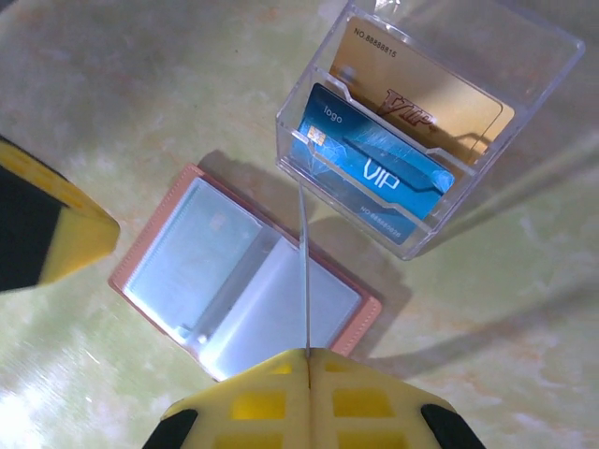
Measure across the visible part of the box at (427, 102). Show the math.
Physical span ≈ 10.3 cm
Edges: (330, 29), (498, 156)
Span in pixels = sqrt((498 - 330)^2 + (156 - 29)^2) = 211 px
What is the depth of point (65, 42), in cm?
28.4
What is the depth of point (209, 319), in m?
0.23
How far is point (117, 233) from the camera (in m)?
0.18
